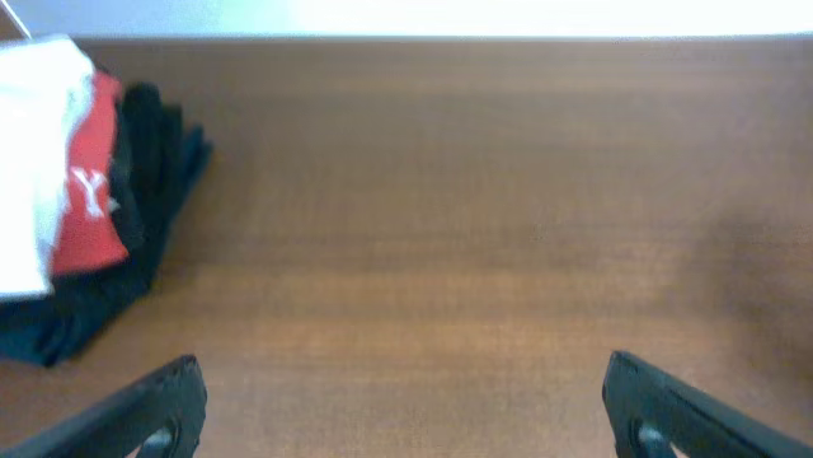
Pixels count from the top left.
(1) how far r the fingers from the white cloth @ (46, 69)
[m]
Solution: Roughly 0.397 metres.
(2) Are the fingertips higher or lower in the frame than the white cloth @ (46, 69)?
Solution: Lower.
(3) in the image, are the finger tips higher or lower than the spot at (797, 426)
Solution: Higher.
